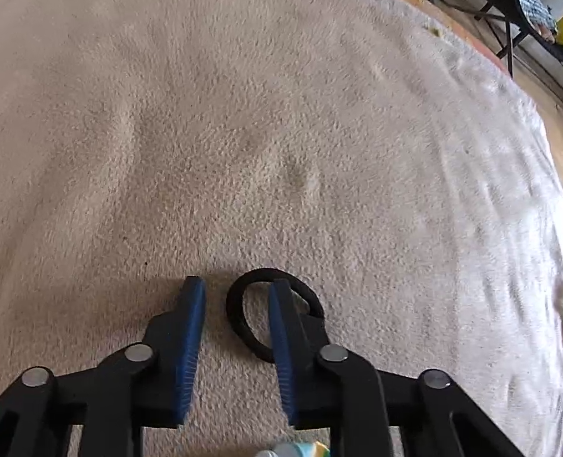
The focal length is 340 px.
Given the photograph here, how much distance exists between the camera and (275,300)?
0.348 feet

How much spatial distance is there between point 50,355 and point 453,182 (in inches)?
9.44

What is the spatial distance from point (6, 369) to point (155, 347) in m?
0.07

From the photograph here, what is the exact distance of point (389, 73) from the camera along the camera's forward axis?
8.50 inches

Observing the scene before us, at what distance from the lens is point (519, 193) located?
256 millimetres

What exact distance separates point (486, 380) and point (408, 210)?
128 mm

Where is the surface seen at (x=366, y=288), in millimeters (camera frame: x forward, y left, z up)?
(156, -40, -28)

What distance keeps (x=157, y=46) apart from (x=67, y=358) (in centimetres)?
14.8

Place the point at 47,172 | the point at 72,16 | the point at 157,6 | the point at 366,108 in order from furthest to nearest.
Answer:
the point at 366,108 > the point at 157,6 > the point at 72,16 > the point at 47,172

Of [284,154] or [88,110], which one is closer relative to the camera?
[88,110]

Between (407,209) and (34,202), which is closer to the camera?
(34,202)

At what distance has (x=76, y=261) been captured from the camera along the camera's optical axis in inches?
4.25

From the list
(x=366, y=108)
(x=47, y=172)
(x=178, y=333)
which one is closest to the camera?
(x=178, y=333)

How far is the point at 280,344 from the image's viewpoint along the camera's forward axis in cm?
9.0

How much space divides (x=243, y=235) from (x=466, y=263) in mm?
145

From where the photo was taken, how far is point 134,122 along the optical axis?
13.2 centimetres

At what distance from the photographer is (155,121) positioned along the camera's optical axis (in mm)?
136

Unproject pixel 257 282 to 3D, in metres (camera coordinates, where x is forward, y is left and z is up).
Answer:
(0.133, 0.009, -0.021)

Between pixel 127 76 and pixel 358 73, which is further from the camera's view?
pixel 358 73

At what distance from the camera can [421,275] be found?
0.569 ft

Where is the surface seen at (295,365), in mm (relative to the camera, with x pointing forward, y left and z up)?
(78, -4, -33)

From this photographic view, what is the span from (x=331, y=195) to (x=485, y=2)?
2.05 meters

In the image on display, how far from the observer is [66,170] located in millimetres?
114
